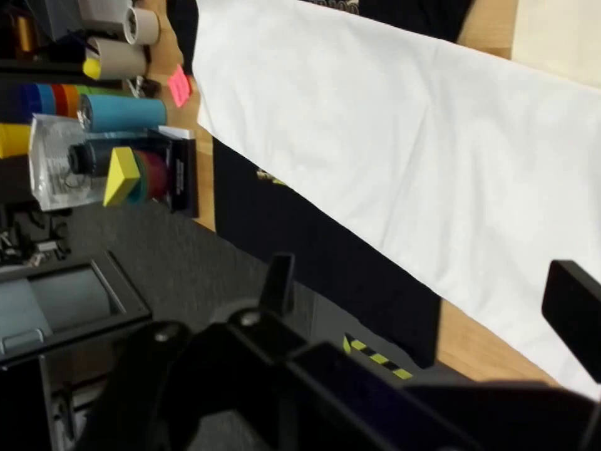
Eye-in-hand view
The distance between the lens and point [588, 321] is 5.0 in.
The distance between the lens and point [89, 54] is 45.4 in.
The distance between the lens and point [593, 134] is 17.0 in.
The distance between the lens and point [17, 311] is 149.5 in.
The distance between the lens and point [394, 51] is 23.2 in.
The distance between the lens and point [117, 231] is 151.0 in.
